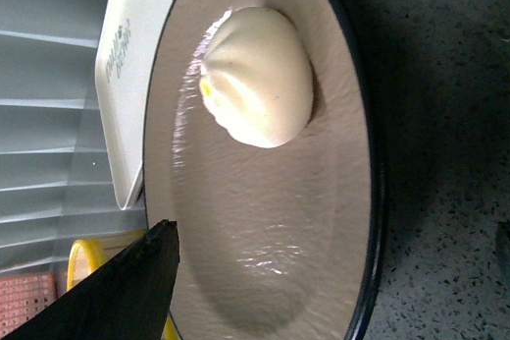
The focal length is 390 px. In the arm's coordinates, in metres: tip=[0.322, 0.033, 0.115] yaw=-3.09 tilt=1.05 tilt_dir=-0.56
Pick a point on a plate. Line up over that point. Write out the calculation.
Plate: pixel (277, 229)
Going straight down, the gripper lands at: (378, 224)
Error right in the picture ≈ -0.092 m
Error up in the picture ≈ -0.022 m
Picture right, in the arm's axes = (cos(yaw), sin(yaw)) = (cos(-3.09), sin(-3.09)) = (-0.999, -0.052)
Picture up, in the arm's axes = (-sin(yaw), cos(yaw)) = (0.052, -0.999)
Move = error right · picture right + error up · picture up = -0.092 · (-0.999, -0.052) + (-0.022) · (0.052, -0.999) = (0.091, 0.027) m
New position = tip + move = (0.322, 0.033) + (0.091, 0.027) = (0.413, 0.060) m
Distance to move = √(0.091² + 0.027²) = 0.095 m
Already lined up (within 0.02 m)? 0.095 ≥ 0.02, so no
